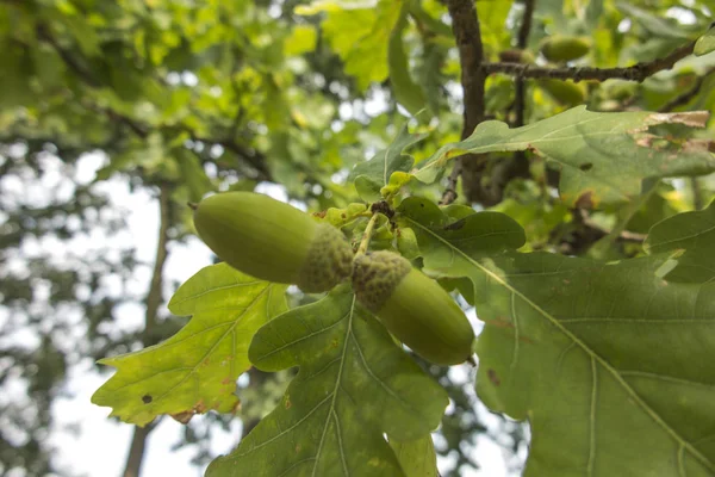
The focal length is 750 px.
length estimate for the acorn cluster at [330, 264] - 57 millimetres
length estimate for the small unripe acorn at [273, 241] - 31 millimetres
the small unripe acorn at [273, 241] aperture needed - 15 millimetres
